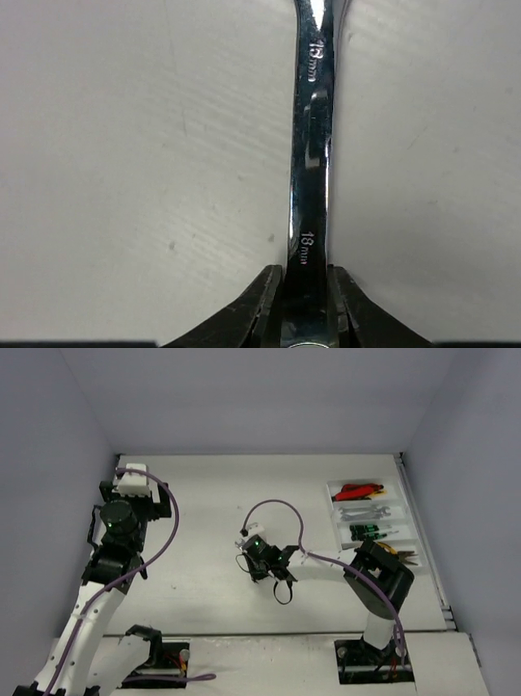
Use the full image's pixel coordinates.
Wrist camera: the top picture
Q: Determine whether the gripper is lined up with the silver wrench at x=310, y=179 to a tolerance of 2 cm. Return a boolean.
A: False
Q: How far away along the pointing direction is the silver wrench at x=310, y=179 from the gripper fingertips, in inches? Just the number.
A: 0.6
